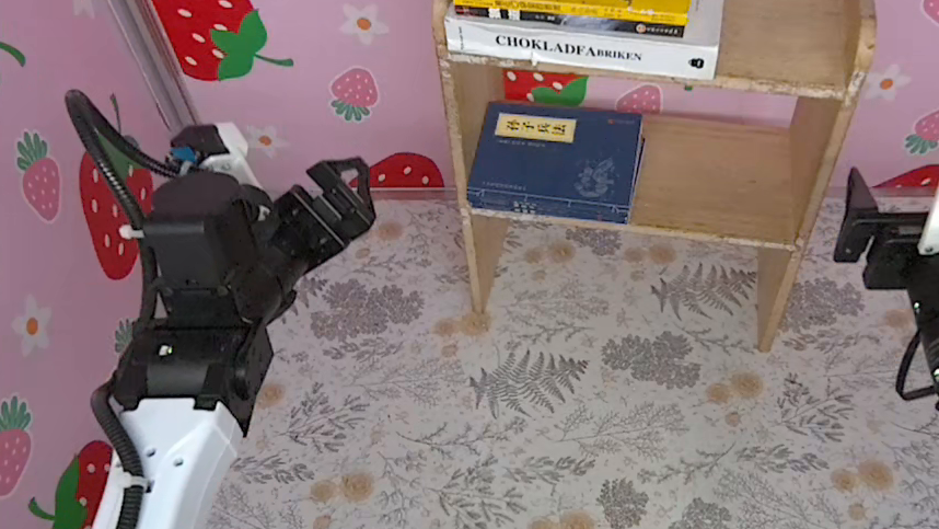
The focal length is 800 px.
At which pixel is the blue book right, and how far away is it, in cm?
(572, 163), 91.3 cm
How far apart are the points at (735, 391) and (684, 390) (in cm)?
6.5
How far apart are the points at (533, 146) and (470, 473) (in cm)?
39.3
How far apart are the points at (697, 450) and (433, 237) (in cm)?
49.8
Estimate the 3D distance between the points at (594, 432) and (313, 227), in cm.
47.5
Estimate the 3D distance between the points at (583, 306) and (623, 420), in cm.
18.2
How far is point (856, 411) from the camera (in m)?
1.009
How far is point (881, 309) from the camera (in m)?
1.108
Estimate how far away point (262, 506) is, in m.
0.925
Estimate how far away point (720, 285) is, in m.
1.141
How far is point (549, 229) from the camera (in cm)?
120.3
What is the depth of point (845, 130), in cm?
77.0
